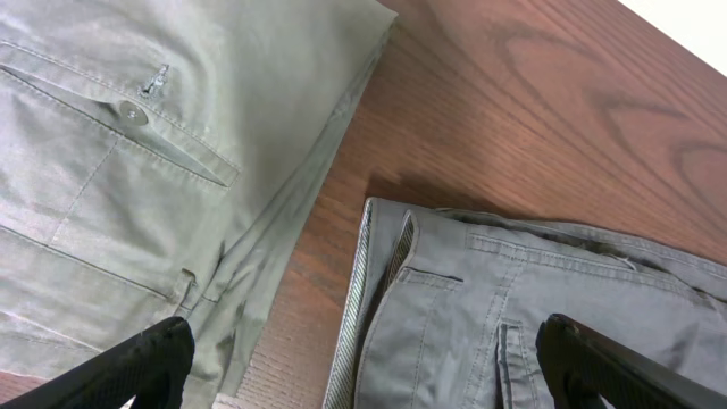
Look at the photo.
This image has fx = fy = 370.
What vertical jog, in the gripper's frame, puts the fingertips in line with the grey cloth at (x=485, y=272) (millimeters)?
85mm down.
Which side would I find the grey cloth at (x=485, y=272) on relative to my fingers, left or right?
Right.
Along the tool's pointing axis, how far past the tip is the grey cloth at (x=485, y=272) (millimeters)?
142mm.
